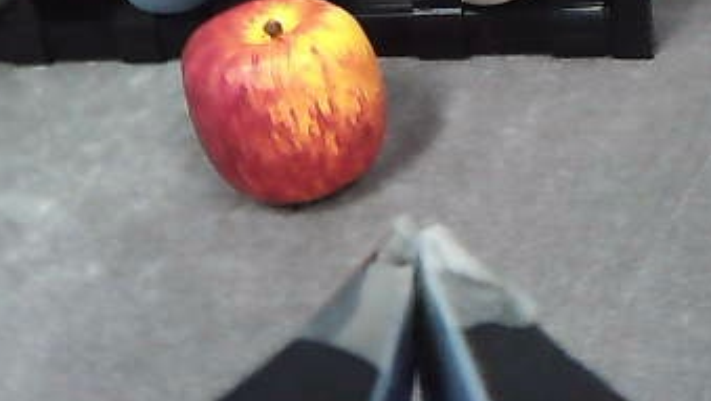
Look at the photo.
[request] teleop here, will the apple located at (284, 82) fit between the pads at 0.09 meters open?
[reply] Yep
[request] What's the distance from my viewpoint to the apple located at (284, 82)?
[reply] Looks like 31.4 centimeters.
